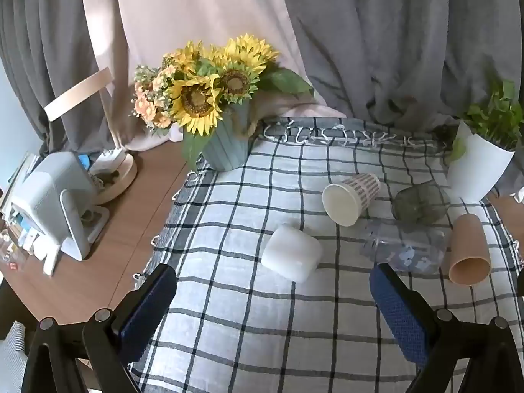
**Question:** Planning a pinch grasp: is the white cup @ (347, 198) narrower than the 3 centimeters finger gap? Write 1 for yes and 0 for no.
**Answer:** 0

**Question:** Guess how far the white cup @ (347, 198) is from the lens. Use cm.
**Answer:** Approximately 34.9 centimeters

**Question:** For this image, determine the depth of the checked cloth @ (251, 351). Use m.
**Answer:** Approximately 0.254 meters

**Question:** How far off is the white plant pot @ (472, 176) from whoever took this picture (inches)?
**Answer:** Approximately 13.6 inches

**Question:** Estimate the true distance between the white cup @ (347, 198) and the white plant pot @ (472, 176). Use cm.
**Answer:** Approximately 29.1 centimeters

